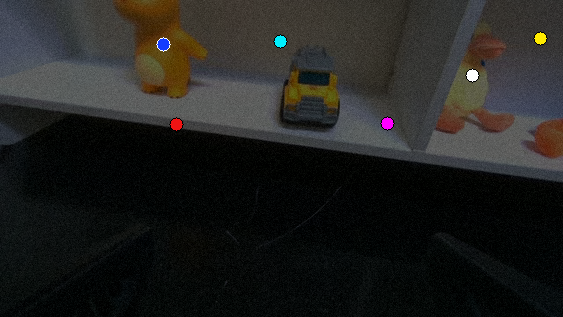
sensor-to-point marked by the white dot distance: 32.3 cm.
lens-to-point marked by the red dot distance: 31.7 cm.
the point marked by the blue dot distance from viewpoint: 32.3 cm.
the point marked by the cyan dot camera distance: 43.5 cm.
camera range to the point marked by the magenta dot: 33.7 cm.
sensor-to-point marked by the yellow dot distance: 35.1 cm.
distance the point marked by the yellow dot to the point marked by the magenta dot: 22.4 cm.
